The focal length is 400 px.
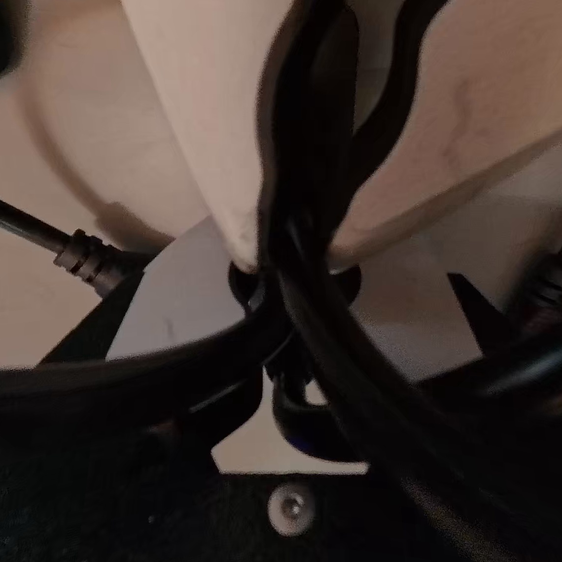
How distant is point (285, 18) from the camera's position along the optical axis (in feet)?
0.124

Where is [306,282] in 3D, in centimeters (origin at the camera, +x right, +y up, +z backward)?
(0.4, 0.0, -6.4)

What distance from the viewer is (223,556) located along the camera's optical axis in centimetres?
4.9

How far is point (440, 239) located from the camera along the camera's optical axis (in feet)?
0.572

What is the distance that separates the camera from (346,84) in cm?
12.4

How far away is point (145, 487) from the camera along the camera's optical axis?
0.183ft

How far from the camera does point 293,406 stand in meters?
0.090

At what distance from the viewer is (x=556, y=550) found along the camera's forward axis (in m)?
0.048

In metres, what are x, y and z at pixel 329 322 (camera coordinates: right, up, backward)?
(0.008, -0.006, -0.062)

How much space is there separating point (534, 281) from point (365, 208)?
0.153 m

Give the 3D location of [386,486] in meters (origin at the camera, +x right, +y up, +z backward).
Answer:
(0.014, -0.026, -0.055)

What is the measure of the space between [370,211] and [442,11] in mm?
24

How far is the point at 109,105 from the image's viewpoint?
0.495 ft

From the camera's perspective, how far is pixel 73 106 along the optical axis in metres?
0.152
